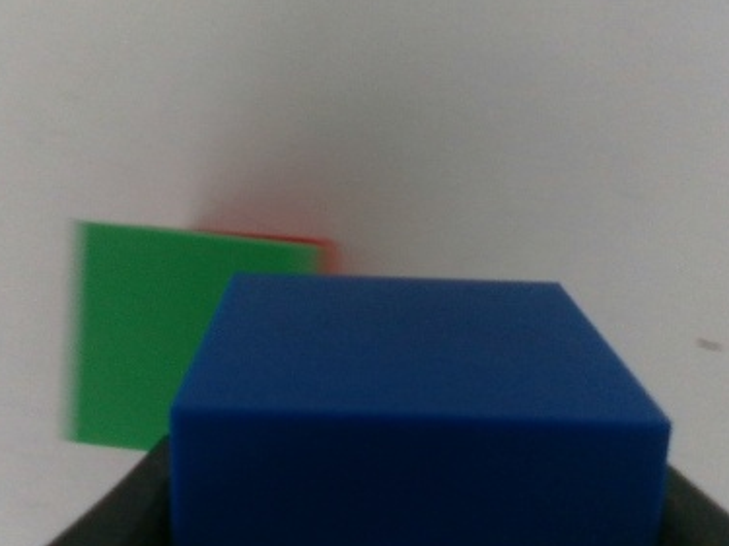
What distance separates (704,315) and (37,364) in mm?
205

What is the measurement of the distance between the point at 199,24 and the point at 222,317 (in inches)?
6.78

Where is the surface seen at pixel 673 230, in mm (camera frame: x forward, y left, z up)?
(263, -91, 13)

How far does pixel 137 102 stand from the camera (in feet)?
0.88

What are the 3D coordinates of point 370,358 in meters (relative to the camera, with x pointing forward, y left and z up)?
(0.105, -0.001, -0.010)

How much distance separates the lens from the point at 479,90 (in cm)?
26.3

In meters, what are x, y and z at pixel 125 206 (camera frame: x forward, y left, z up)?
(0.270, 0.074, 0.020)

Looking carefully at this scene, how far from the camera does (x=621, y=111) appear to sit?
0.855 feet

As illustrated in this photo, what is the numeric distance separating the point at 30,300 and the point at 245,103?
0.09m

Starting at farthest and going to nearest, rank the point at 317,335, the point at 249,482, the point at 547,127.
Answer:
the point at 547,127 → the point at 317,335 → the point at 249,482

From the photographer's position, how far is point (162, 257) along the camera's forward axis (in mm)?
185

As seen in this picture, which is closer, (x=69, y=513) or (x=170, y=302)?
(x=170, y=302)

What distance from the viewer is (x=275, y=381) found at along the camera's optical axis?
9.7 centimetres

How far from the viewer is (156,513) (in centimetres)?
9.5

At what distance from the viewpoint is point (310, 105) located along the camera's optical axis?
0.27m

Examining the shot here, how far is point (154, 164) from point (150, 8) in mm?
47

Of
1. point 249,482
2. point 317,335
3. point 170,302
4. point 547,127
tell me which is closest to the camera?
point 249,482

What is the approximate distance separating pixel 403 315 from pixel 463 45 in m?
0.16

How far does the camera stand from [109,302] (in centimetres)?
18.7

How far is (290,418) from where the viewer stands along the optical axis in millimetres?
90

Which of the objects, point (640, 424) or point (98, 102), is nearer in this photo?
point (640, 424)

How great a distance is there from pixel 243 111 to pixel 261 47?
0.02 m

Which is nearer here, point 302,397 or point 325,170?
point 302,397
